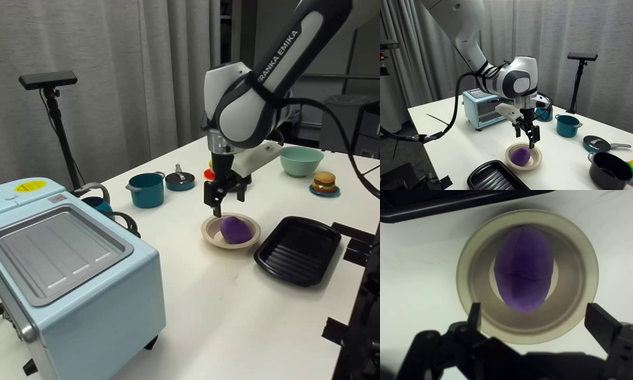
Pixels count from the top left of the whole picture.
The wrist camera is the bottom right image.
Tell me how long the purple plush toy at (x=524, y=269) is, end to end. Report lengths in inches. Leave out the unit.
3.3
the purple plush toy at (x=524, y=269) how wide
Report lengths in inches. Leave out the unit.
2.3
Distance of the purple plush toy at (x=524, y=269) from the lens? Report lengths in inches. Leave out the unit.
7.1
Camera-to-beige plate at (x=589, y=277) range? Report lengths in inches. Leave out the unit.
8.6
